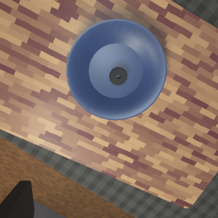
[request] Where along the depth axis is the plate at (x=109, y=54), counting from the camera?
(A) 35.8 centimeters
(B) 51.6 centimeters
[reply] A
[request] What's the z-distance of the gear at (x=121, y=78) from the camera?
(A) 61.8 centimeters
(B) 36.0 centimeters
(C) 12.2 centimeters
(D) 20.9 centimeters
[reply] B
[request] In three-dimensional space, how far apart are the plate at (x=109, y=54) and the gear at (x=121, y=78)?
(A) 7.1 centimeters
(B) 4.4 centimeters
[reply] B
[request] What is the direct line distance between the spot at pixel (x=86, y=140) and the spot at pixel (x=190, y=102)?
(A) 7.3 centimeters
(B) 12.2 centimeters
(C) 4.4 centimeters
(D) 20.2 centimeters
[reply] D
[request] Depth of the spot at pixel (x=60, y=152) from the viewer?
(A) 41.2 centimeters
(B) 20.8 centimeters
[reply] A
[request] Is the distance from the camera to the spot at pixel (x=54, y=184) smaller than the distance from the camera to the spot at pixel (x=190, y=102)?
(A) Yes
(B) No
[reply] B
[request] How far does the spot at pixel (x=85, y=12) lie from the point of view of this shot?
(A) 34.1 centimeters
(B) 48.2 centimeters
[reply] A
